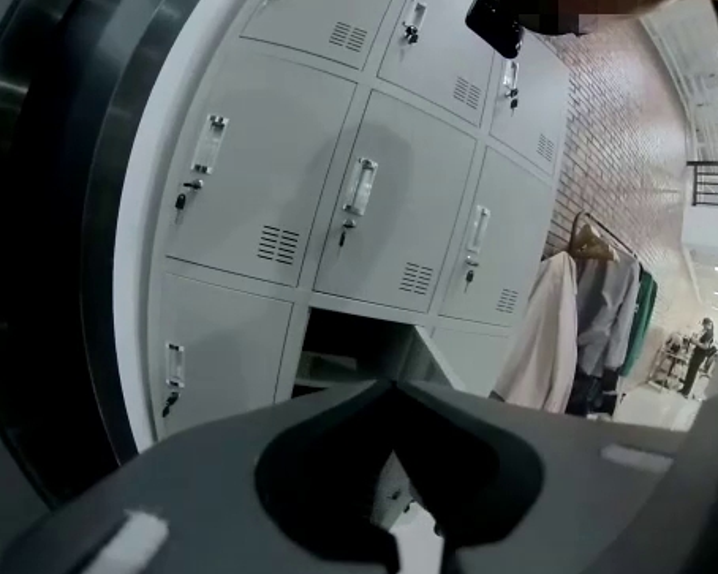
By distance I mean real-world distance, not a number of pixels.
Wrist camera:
d(the spot at pixel (252, 380), the spot at pixel (242, 404)) ... 6.9 centimetres
the spot at pixel (369, 162) z distance from camera ... 39.4 centimetres
camera-to-spot at pixel (459, 250) distance ... 47.8 centimetres
the spot at pixel (483, 151) depth estimate ... 42.9 centimetres
lens-to-spot at pixel (264, 318) distance ... 42.9 centimetres
measured distance the spot at pixel (369, 162) to the spot at pixel (483, 151) ... 26.3 centimetres
the spot at pixel (263, 313) depth estimate ... 42.6 centimetres
